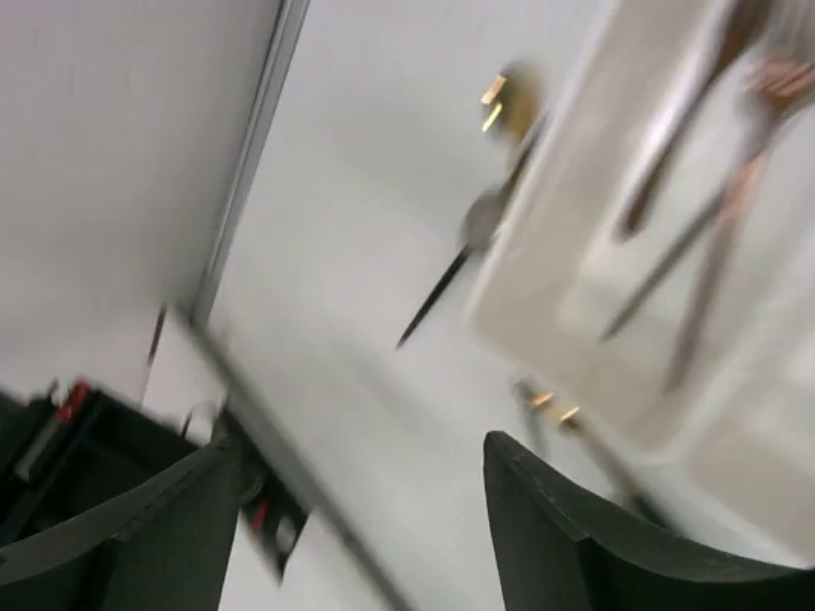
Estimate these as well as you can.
Is it a move to the right to line the TCP up with the gold fork near <790, 72>? Answer in JSON. Answer: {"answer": true}
how far do I still have to push forward to be even with the gold fork near <790, 72>
(Unit: cm) Answer in JSON. Answer: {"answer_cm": 22.5}
